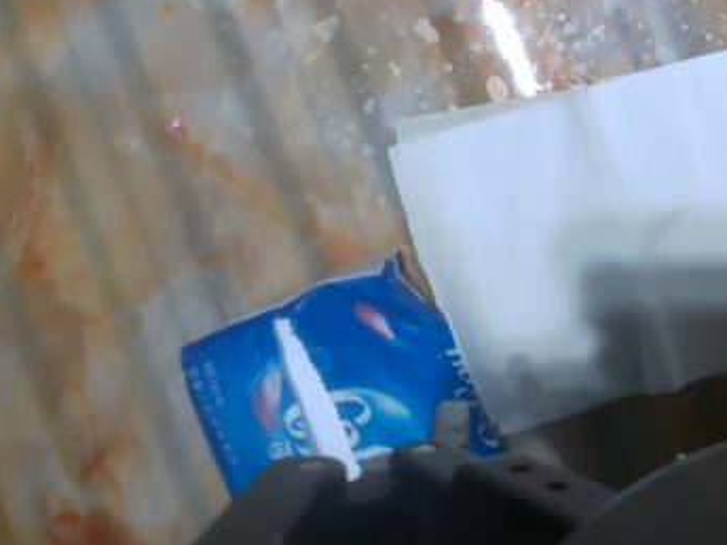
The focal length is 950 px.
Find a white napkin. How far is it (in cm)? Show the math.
Position in the image: (609, 218)
Edges: (575, 89), (648, 391)
Size in the image = √((648 − 575)² + (391 − 89)²) = 311 px
Physical size ≈ 13.2 cm
Depth = focal length × physical size ÷ size in the image = 950 × 13.2 ÷ 311 = 40.3 cm
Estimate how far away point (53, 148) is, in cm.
42.6
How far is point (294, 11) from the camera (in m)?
0.413
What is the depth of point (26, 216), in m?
0.429
